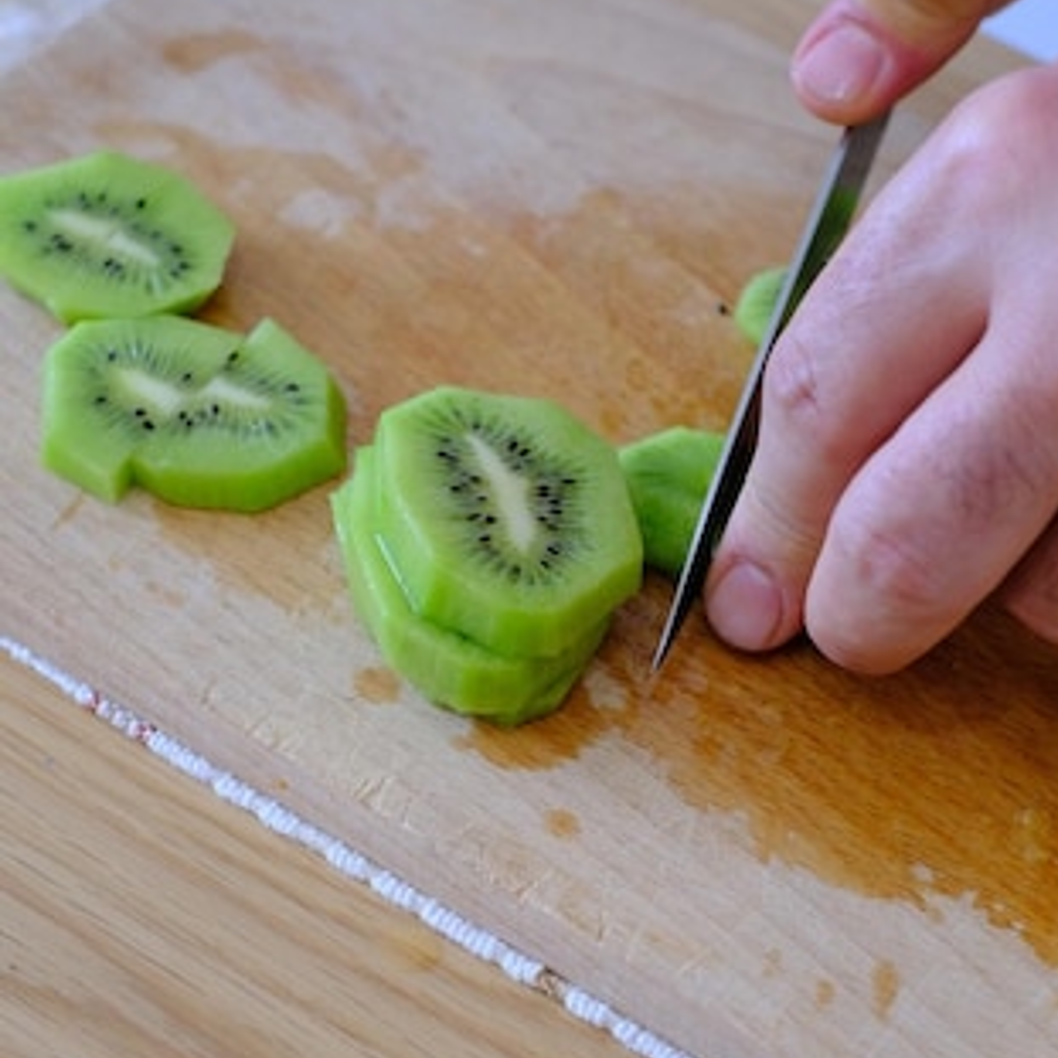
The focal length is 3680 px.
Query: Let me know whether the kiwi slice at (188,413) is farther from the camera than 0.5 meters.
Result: yes
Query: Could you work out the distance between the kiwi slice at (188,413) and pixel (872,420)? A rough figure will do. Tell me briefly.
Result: Around 0.12 meters, point to point.
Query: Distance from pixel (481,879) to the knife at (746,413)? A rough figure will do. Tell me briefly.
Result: Estimated: 0.10 meters.
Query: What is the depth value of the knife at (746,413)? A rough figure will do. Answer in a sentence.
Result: It's 0.63 meters away.
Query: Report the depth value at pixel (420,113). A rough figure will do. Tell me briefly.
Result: Roughly 0.72 meters from the viewpoint.
